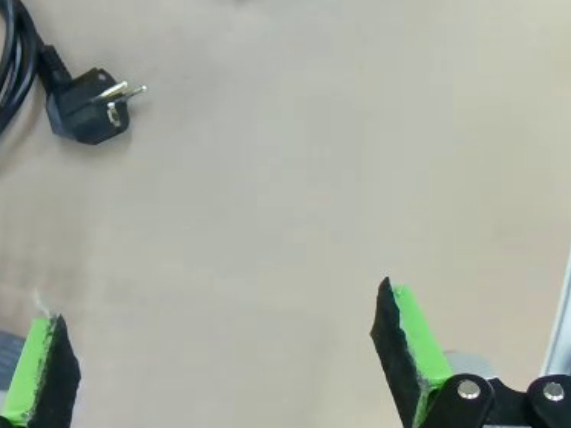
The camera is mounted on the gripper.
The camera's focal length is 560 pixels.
[request] How do the spot at pixel (68,87) and the spot at pixel (536,425) compare, which is closer to the camera? Answer in JSON.
[reply] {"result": "spot at pixel (536,425)"}
[request] Distance of the spot at pixel (123,382) from the lens, in inches? Answer in JSON.
[reply] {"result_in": 12.1}
[request] Estimate the camera's range to the spot at pixel (129,245). Report lengths in inches. Answer in JSON.
[reply] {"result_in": 11.9}
[request] Give the depth of the spot at pixel (69,164) relative to the camera. Report lengths in inches. Answer in JSON.
[reply] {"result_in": 11.6}
[request] How far apart, point to point, are the spot at pixel (42,42) and the spot at pixel (123,382), in inches? Answer in JSON.
[reply] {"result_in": 8.1}
[request] please estimate depth for the spot at pixel (216,173)
Report lengths in inches. Answer in JSON.
[reply] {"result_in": 11.9}
[request] If you measured straight from the spot at pixel (68,87) to the spot at pixel (536,425) with a ruler, what would you get, in inches? Answer in JSON.
[reply] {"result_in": 10.3}
